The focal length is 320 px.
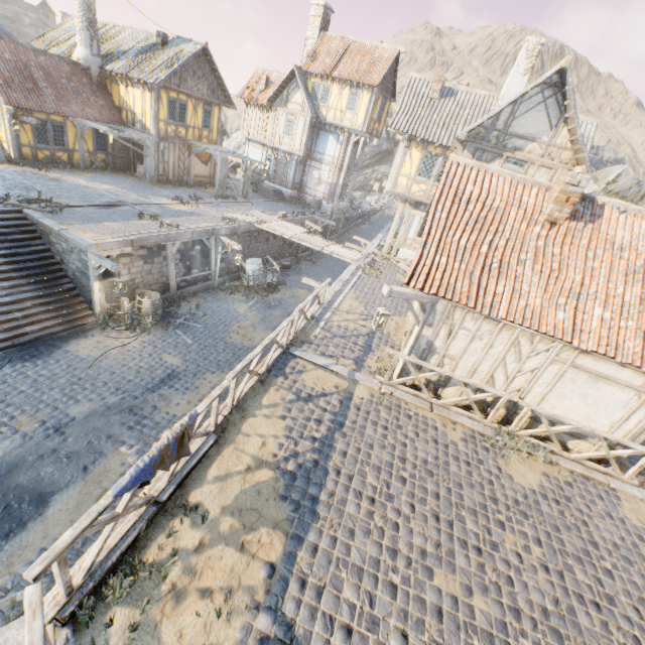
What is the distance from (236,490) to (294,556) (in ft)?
4.62

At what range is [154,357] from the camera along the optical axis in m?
12.5

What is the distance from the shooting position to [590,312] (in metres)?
7.65

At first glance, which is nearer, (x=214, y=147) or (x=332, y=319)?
(x=332, y=319)

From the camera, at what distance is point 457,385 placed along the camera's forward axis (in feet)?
29.0

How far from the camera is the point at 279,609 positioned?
4.31 m

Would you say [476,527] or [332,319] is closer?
[476,527]

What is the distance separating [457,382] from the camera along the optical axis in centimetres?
882

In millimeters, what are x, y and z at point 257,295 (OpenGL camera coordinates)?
(-3880, 1594, -19250)

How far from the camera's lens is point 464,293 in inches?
311

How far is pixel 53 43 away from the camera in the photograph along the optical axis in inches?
901

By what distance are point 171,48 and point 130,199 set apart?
1102cm

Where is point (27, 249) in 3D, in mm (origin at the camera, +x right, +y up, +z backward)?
(-11597, 2875, -12688)

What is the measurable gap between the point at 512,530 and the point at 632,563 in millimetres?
2468

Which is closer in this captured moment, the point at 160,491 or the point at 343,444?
the point at 160,491

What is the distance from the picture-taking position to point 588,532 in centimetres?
666

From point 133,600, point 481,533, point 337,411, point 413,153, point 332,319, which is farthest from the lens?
point 413,153

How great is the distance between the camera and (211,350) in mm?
13789

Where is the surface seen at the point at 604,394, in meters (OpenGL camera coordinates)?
(6.82, -1.74, -7.80)

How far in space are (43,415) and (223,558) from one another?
26.7ft

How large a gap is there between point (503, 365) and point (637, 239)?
468cm

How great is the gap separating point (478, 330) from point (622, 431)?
14.3 ft

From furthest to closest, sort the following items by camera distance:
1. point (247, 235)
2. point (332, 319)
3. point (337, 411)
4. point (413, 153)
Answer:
point (247, 235) → point (413, 153) → point (332, 319) → point (337, 411)
